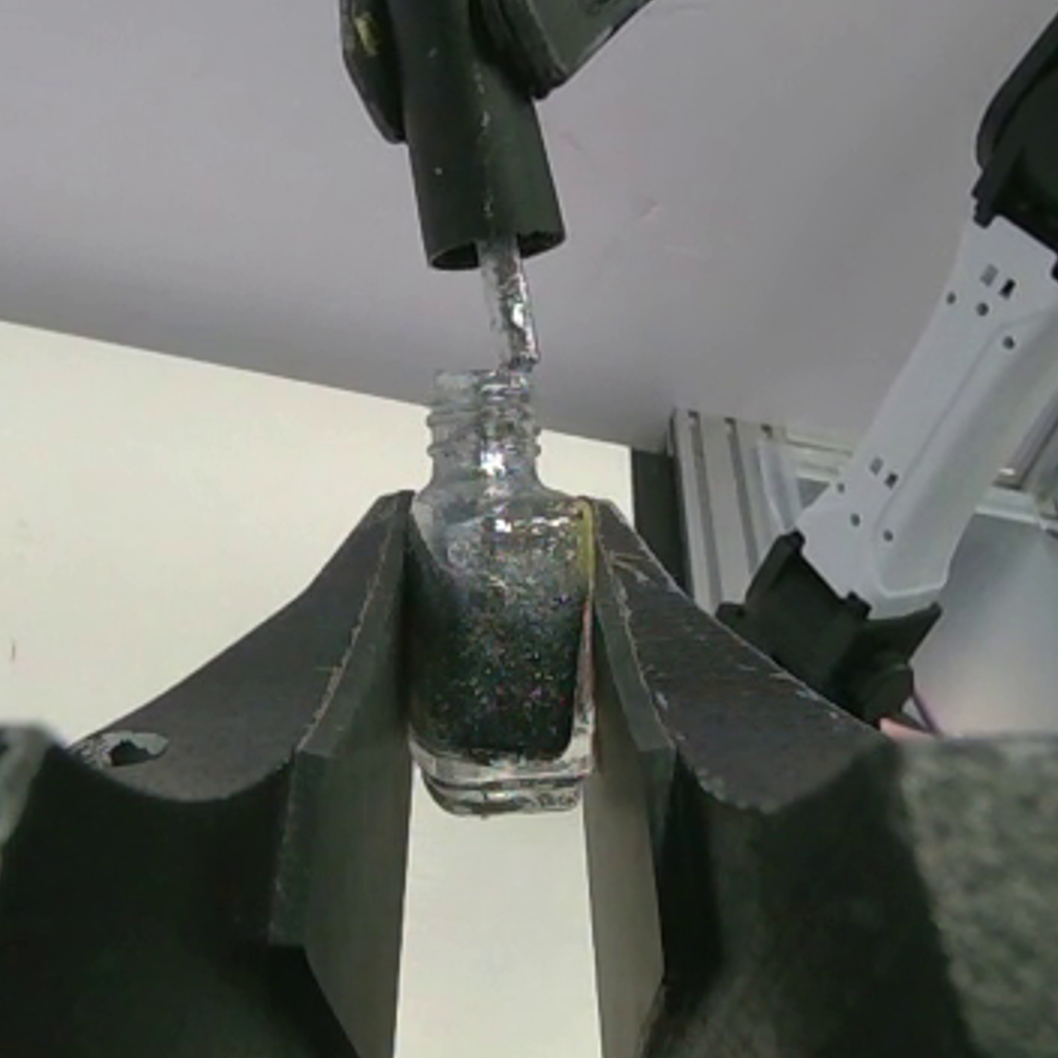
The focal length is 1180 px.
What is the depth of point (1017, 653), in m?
0.791
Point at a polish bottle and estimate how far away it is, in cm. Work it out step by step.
Pixel: (500, 566)
Endpoints: (498, 371), (498, 813)
Size in pixels = 813 − 371 = 442 px
True size ≈ 4.8 cm
Distance = focal length × true size / size in pixels = 1180 × 4.8 / 442 = 12.8 cm
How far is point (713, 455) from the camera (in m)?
0.895
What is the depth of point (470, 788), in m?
0.126
